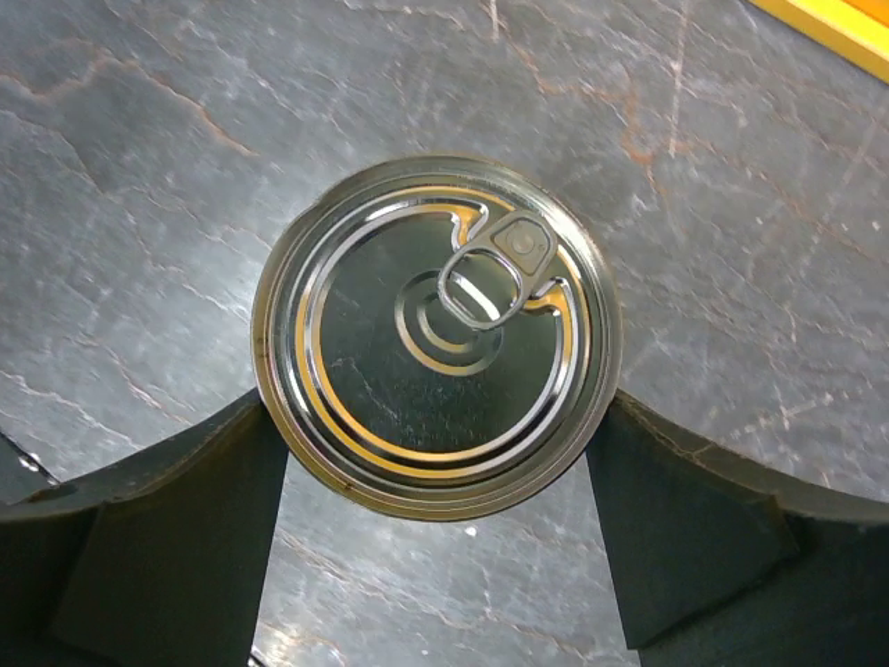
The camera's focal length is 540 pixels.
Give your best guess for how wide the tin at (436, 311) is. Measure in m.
I'd estimate 0.09 meters.

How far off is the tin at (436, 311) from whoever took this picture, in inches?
Its depth is about 5 inches.

